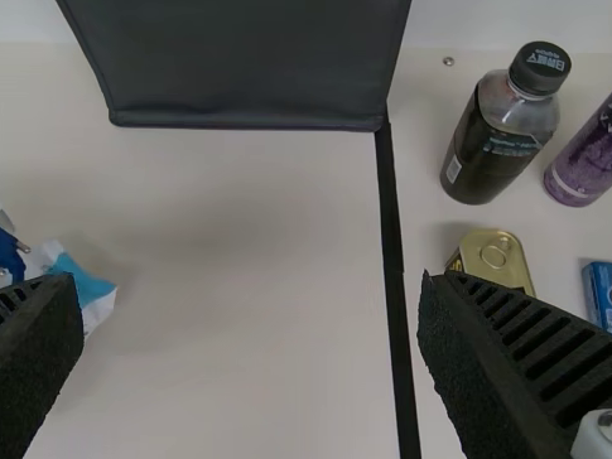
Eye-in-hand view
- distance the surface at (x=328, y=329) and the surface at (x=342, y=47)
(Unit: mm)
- 254 mm
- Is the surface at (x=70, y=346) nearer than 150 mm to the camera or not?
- Yep
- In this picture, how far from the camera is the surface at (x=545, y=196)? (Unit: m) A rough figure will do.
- 0.52 m
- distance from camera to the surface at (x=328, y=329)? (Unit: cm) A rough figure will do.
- 45 cm
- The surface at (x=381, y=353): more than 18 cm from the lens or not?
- Yep
